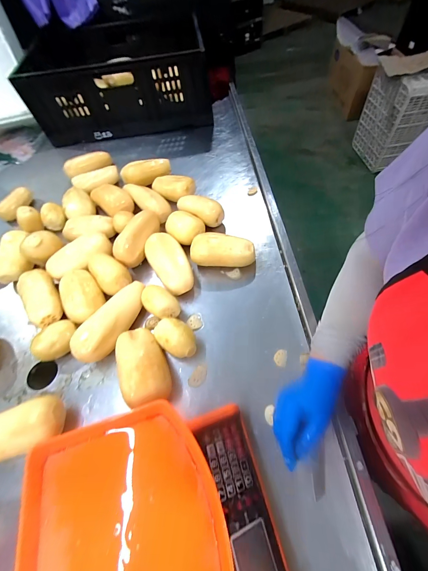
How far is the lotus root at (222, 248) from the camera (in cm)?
60.6
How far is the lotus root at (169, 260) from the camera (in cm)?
60.2
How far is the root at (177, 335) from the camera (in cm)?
50.4
